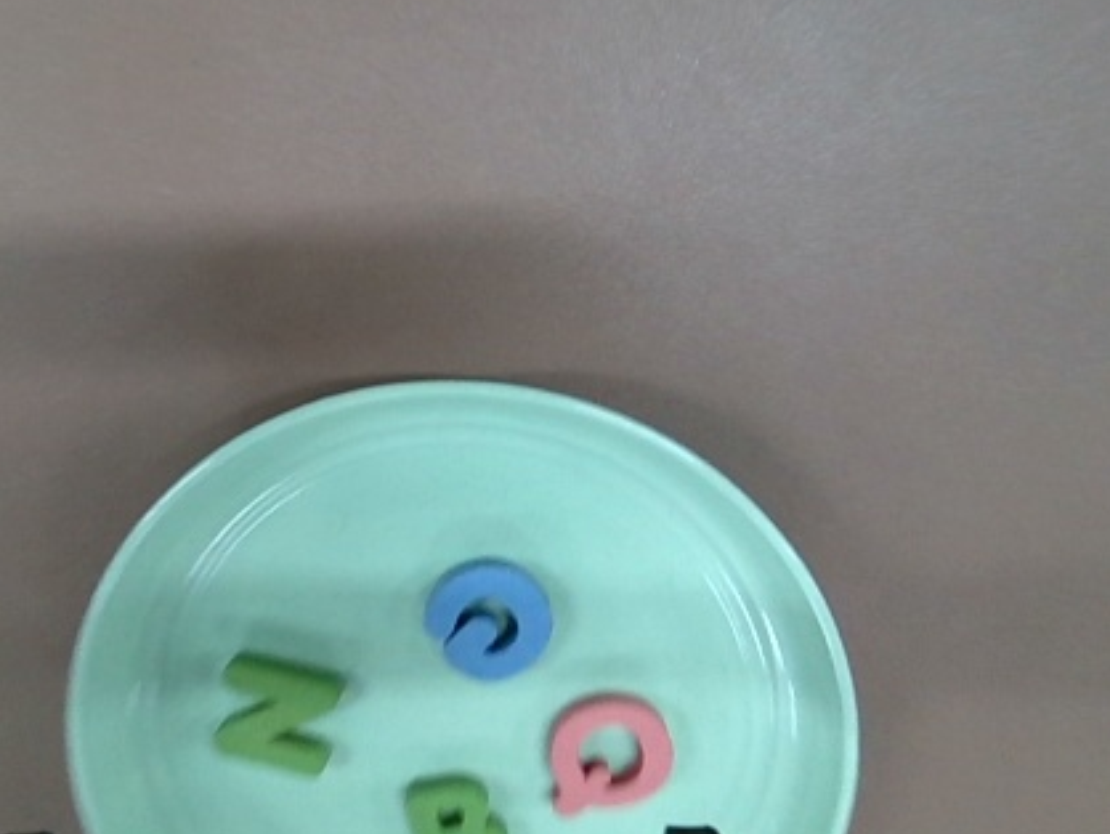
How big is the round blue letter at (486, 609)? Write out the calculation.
Actual size ≈ 3.3 cm
Opposite edges: (459, 567), (525, 670)
Apparent size = √((525 - 459)² + (670 - 567)²) = 122 px
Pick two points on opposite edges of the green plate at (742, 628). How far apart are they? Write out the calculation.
Actual size ≈ 19.6 cm
Opposite edges: (67, 734), (856, 734)
Apparent size = 856 - 67 = 789 px
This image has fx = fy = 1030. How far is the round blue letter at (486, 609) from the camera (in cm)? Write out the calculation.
Distance from the camera = focal length · actual size / apparent size = 1030 · 3.3 / 122 = 27.9 cm
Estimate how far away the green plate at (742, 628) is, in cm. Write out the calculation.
Distance from the camera = focal length · actual size / apparent size = 1030 · 19.6 / 789 = 25.6 cm
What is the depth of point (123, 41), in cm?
24.4
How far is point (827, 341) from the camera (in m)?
0.249
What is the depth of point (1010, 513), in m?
0.256
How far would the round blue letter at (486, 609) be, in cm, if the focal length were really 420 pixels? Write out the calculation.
Distance from the camera = focal length · actual size / apparent size = 420 · 3.3 / 122 = 11.4 cm
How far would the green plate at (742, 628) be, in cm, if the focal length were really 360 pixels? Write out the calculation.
Distance from the camera = focal length · actual size / apparent size = 360 · 19.6 / 789 = 8.9 cm
